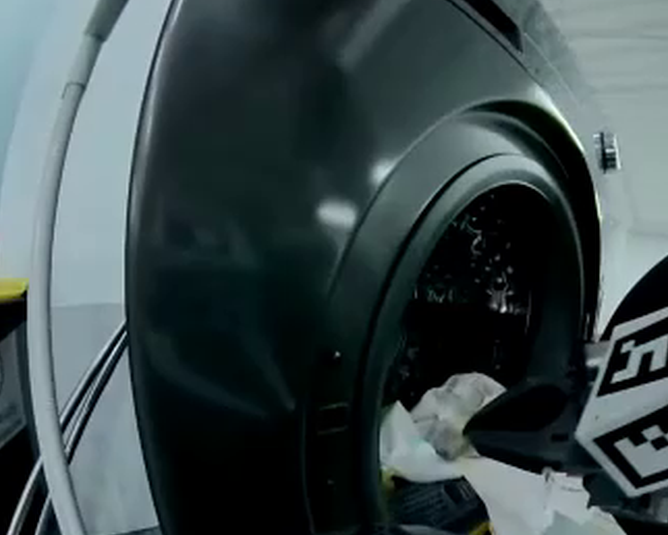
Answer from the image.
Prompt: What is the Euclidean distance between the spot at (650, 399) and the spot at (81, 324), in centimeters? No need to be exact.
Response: approx 72 cm

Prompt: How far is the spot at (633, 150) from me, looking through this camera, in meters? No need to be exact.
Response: 2.84 m or so.

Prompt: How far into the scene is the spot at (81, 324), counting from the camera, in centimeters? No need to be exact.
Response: It's 49 cm away.

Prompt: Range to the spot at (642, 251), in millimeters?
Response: Around 4266 mm.

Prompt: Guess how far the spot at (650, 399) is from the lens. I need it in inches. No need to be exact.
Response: That's 4 in.

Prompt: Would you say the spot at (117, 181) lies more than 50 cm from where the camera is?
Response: yes

